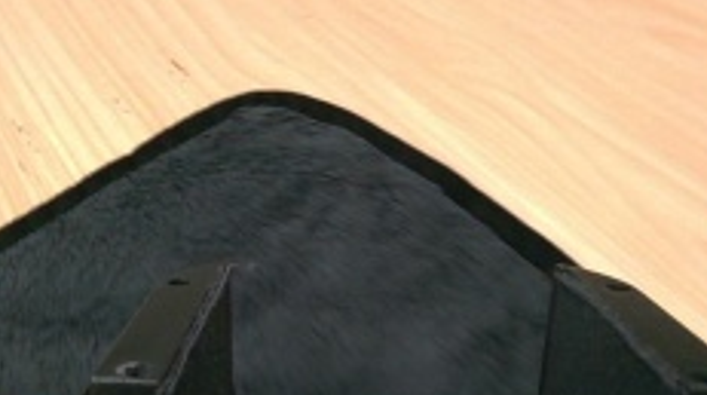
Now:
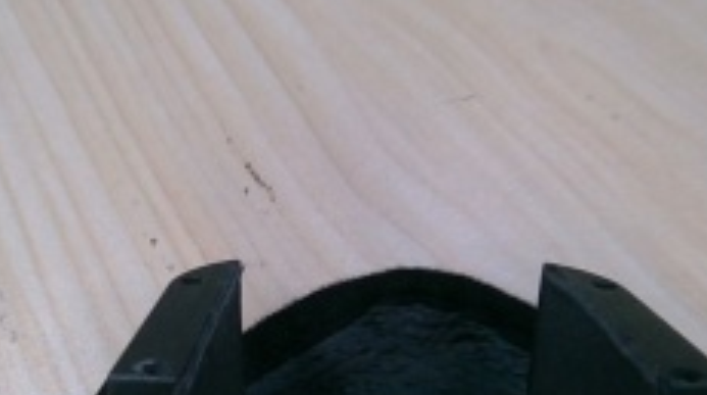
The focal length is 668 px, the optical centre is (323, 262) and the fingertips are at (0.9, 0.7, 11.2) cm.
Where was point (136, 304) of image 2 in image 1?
[108, 129]
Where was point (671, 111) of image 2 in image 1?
[428, 13]
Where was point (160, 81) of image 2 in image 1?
[119, 25]
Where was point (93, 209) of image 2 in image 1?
[80, 89]
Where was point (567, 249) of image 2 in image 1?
[367, 92]
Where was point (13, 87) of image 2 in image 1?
[27, 35]
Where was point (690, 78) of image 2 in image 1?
out of view
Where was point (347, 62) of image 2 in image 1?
[234, 6]
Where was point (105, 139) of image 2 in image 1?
[86, 56]
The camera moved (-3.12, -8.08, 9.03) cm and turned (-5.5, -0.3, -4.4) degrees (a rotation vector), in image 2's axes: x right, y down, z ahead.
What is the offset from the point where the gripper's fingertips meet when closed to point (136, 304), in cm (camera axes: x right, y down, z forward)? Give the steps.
In image 1: (108, 129)
Lens distortion: small
With the camera's turn undone = (108, 129) rotated by (5.5, 0.3, 4.4) degrees = (120, 45)
Disparity in y = 45 - 304 = -259 px
Pixels from centre = 45 - 262 = -217 px
Depth = (focal length * move down - pixels from centre * move ahead) / disparity = (668 * (-8.08) - (-217) * 9.03) / (-259) = (-5397.44 - (-1959.51)) / (-259) = -3437.93 / (-259) = 13.3 cm
Right of the camera = (x - centre x) * depth / focal length = (136 - 323) * 13.3 / 668 = -3.7 cm
Down from the camera = (y - centre y) * depth / focal length = (304 - 262) * 13.3 / 668 = 0.8 cm
From the fingertips = (right, down, depth) - fingertips = (-3.7, 0.8, 13.3) - (0.9, 0.7, 11.2) = (-4.6, 0.1, 2.1) cm
Between the fingers? no
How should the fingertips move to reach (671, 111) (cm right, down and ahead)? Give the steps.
In image 1: (428, 13)
Lens distortion: small
With the camera's turn undone = (428, 13) rotated by (5.5, 0.3, 4.4) degrees = (458, -54)
Disparity in x = 458 - 671 = -213 px
Pixels from centre = 458 - 323 = 135 px
Depth = (focal length * move right - pixels from centre * move ahead) / disparity = (668 * (-3.12) - 135 * 9.03) / (-213) = (-2084.16 - 1219.05) / (-213) = -3303.21 / (-213) = 15.5 cm
Right of the camera = (x - centre x) * depth / focal length = (671 - 323) * 15.5 / 668 = 8.1 cm
Down from the camera = (y - centre y) * depth / focal length = (111 - 262) * 15.5 / 668 = -3.5 cm
From the fingertips = (right, down, depth) - fingertips = (8.1, -3.5, 15.5) - (0.9, 0.7, 11.2) = (7.2, -4.2, 4.3) cm
Between the fingers? no
